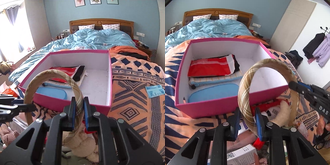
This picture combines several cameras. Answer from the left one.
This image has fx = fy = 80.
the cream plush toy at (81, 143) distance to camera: 118 millimetres.
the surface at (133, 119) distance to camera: 185 millimetres.
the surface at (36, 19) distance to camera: 1541 millimetres.
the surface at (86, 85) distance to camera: 310 millimetres.
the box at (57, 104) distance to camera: 179 millimetres.
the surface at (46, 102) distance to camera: 205 millimetres.
